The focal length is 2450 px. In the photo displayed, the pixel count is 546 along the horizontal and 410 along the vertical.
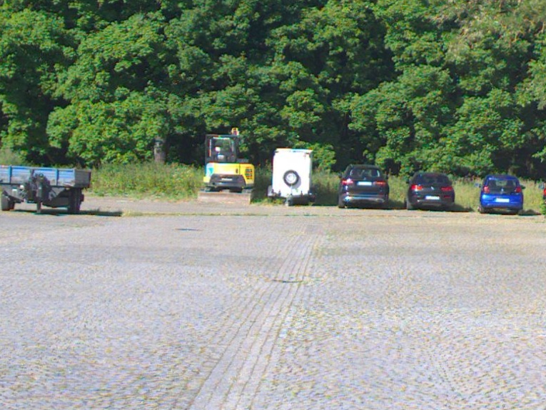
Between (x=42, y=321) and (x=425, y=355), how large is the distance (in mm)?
4485

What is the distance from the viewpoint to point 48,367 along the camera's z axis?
18407mm

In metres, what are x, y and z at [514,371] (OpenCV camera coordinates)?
(1.88, 1.28, 18.98)

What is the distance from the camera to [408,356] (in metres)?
20.1

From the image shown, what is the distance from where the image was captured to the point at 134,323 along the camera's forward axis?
23.9 meters

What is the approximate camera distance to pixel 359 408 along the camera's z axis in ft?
52.9

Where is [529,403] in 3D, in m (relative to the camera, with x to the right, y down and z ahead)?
(1.70, 1.31, 16.19)

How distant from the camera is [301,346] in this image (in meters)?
21.7

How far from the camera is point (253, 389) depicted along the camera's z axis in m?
17.6

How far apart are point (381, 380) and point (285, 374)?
96 cm

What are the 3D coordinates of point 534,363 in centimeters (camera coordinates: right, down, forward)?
(210, 126, 1951)

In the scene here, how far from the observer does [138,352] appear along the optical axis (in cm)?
2012

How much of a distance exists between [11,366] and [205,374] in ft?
4.75

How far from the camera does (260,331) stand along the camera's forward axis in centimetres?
2366

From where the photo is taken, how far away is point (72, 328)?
22579mm
